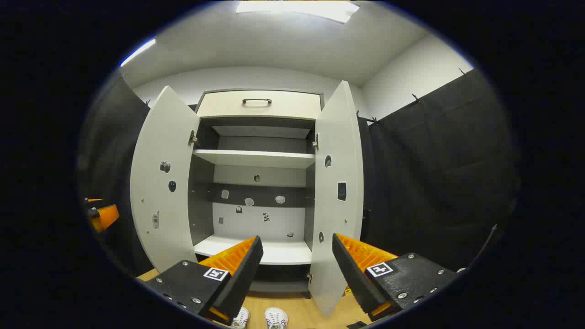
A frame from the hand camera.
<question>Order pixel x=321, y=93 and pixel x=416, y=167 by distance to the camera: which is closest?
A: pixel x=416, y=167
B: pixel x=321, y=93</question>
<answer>B</answer>
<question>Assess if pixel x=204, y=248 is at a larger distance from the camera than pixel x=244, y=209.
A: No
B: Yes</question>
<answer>A</answer>
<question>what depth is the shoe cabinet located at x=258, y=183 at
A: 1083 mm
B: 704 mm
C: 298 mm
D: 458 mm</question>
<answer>B</answer>
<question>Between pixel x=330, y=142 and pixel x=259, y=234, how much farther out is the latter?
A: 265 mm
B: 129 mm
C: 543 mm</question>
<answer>A</answer>
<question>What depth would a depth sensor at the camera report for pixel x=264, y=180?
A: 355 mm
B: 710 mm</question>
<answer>B</answer>
